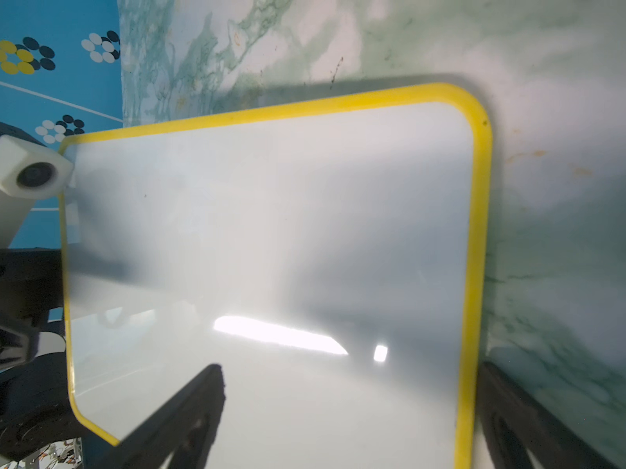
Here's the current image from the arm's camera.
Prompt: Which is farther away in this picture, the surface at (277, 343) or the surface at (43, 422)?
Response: surface at (43, 422)

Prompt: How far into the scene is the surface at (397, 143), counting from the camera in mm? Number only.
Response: 102

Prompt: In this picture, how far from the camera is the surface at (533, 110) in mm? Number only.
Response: 76

